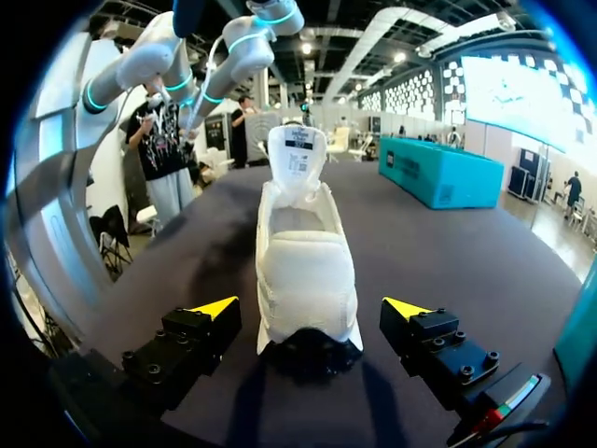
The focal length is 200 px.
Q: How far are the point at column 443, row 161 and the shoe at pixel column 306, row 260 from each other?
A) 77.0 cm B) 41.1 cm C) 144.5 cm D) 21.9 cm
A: B) 41.1 cm
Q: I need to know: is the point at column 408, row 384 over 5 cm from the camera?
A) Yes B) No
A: A) Yes
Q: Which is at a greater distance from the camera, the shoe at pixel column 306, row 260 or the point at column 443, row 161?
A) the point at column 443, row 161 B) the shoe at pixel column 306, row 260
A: A) the point at column 443, row 161
